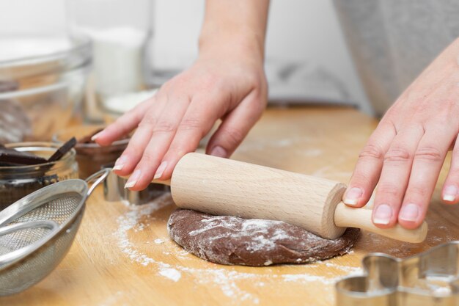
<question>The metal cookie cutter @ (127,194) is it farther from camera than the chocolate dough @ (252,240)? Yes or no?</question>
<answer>yes</answer>
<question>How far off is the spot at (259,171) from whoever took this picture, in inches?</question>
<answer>27.3 inches</answer>
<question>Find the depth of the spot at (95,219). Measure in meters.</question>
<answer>0.753 meters</answer>
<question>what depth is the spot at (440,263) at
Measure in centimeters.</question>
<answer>61.4 centimeters</answer>
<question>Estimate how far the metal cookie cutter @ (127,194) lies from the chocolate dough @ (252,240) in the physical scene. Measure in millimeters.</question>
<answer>169 millimeters</answer>
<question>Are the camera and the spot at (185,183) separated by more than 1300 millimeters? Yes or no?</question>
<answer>no</answer>
